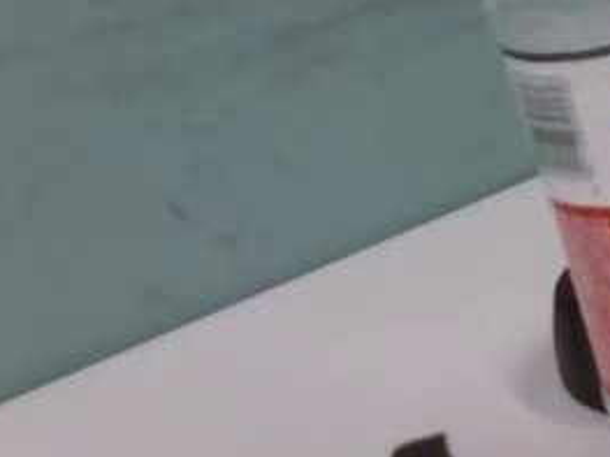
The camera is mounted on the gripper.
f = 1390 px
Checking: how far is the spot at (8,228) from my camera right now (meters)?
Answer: 0.564 meters
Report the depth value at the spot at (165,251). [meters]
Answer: 0.586 meters
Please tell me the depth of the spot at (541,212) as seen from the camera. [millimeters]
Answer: 585 millimeters
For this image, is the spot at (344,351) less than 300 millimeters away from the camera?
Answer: nope
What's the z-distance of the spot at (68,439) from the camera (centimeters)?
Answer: 52.0 centimeters
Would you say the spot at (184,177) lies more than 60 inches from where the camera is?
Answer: nope
